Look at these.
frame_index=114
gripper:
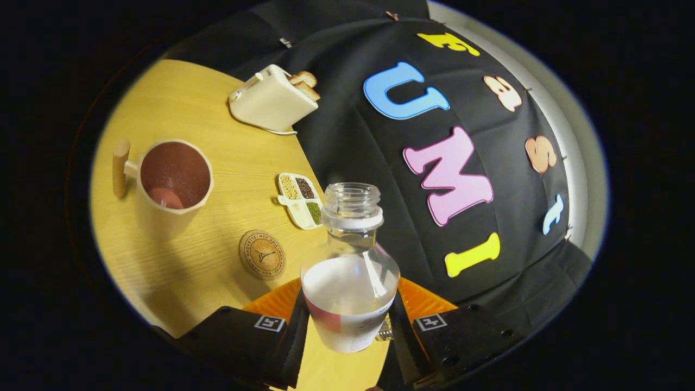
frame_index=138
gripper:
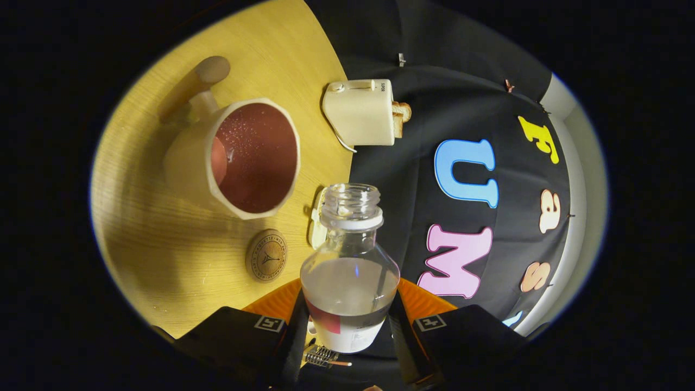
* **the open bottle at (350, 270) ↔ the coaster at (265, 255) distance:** 17.8 cm
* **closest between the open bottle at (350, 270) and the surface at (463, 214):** the open bottle at (350, 270)
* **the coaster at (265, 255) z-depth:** 21.8 cm
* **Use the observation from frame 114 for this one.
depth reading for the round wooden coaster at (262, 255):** 23.4 cm
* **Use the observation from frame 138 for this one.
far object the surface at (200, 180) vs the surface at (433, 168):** the surface at (433, 168)
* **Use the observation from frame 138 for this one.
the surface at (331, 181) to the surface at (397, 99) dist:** 61.5 cm
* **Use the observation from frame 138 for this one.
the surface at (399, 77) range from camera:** 69.1 cm
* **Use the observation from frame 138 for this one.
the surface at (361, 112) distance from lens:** 32.8 cm
